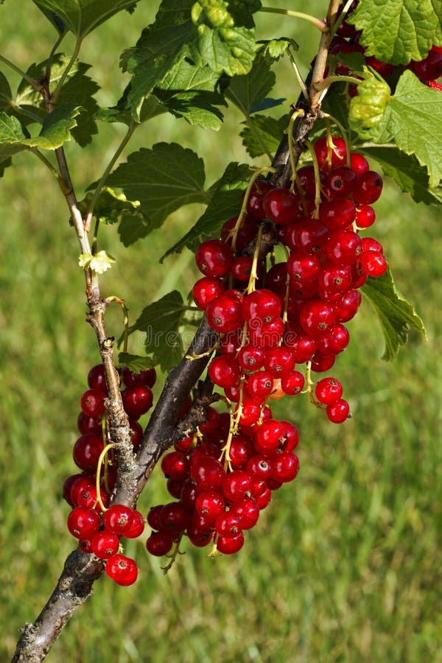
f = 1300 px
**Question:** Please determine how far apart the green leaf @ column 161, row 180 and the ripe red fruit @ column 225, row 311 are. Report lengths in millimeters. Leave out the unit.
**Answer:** 84

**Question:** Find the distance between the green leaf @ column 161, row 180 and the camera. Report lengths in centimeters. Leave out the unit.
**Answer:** 36.7

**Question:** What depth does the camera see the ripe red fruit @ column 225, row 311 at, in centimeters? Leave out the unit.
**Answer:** 29.4

